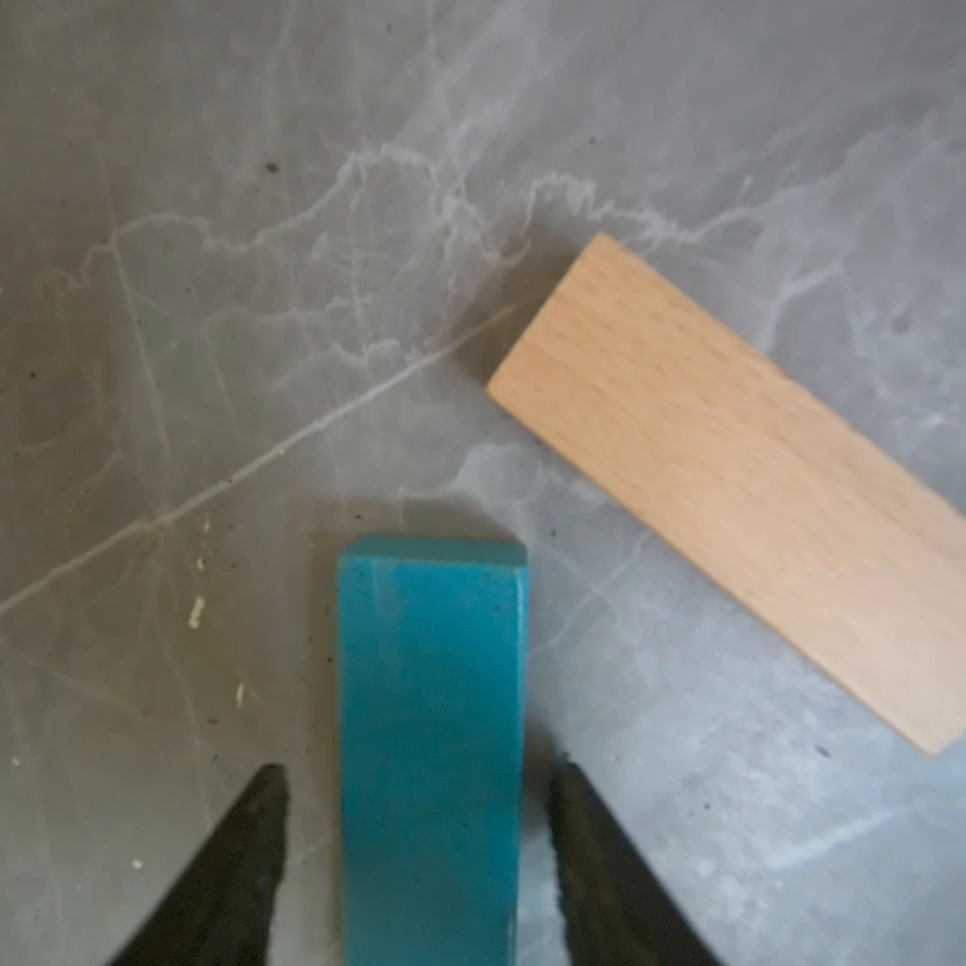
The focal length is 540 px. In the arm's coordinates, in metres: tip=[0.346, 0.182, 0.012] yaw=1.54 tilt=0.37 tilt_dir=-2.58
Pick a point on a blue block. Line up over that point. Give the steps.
Blue block: at (431, 598)
Where the gripper would land: (412, 796)
Error right in the picture ~ 0.003 m
Error up in the picture ~ 0.036 m
Picture right, in the arm's axes = (cos(yaw), sin(yaw)) = (cos(1.54), sin(1.54)) = (0.031, 1.000)
Picture up, in the arm's axes = (-sin(yaw), cos(yaw)) = (-1.000, 0.031)
Move = error right * picture right + error up * picture up = 0.003 * (0.031, 1.000) + 0.036 * (-1.000, 0.031) = (-0.036, 0.004) m
Goal = tip + move = (0.346, 0.182) + (-0.036, 0.004) = (0.310, 0.186) m
Length of the move = sqrt((-0.036)**2 + 0.004**2) = 0.036 m
Lined up before moving (within 0.02 m)? 0.036 >= 0.02, so no
